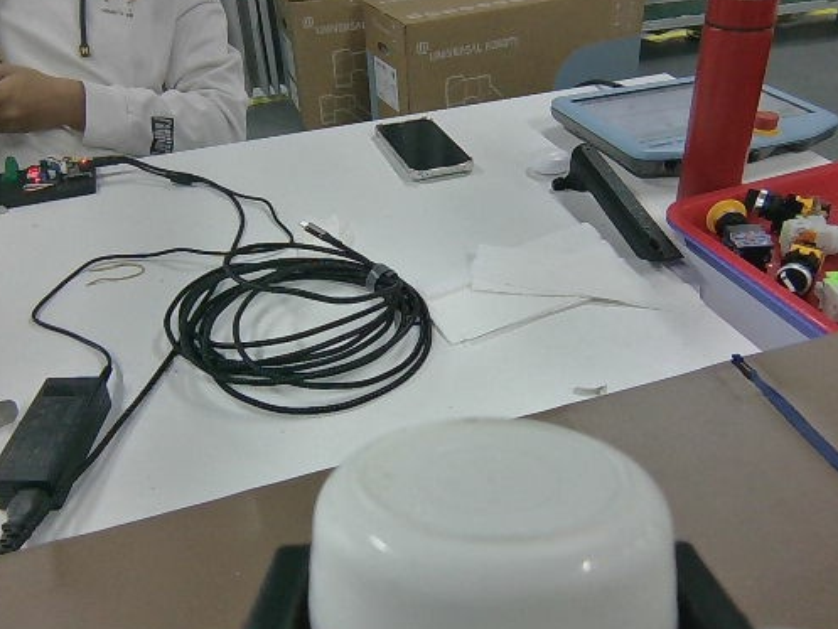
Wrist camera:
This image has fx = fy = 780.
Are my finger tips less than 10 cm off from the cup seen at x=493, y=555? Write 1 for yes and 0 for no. 1
